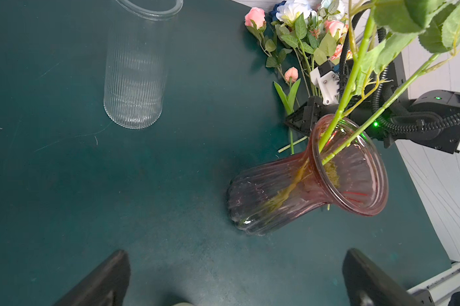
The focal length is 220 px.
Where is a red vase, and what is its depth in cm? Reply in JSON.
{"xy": [275, 191], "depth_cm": 26.8}
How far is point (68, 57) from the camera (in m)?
0.347
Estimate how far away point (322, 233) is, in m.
0.433
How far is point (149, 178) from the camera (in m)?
0.331
